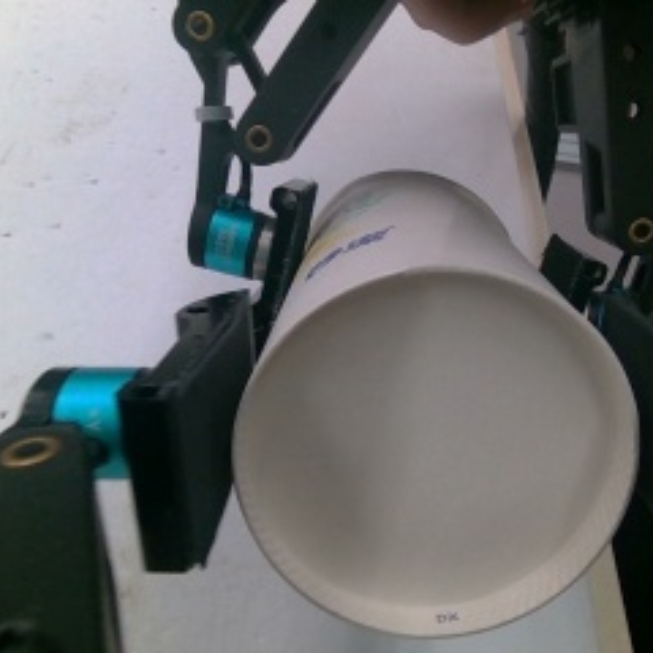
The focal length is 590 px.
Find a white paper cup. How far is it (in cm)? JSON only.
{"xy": [433, 450], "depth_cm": 7.8}
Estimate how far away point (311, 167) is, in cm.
27.6
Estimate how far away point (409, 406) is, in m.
0.077
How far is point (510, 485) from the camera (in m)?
0.079
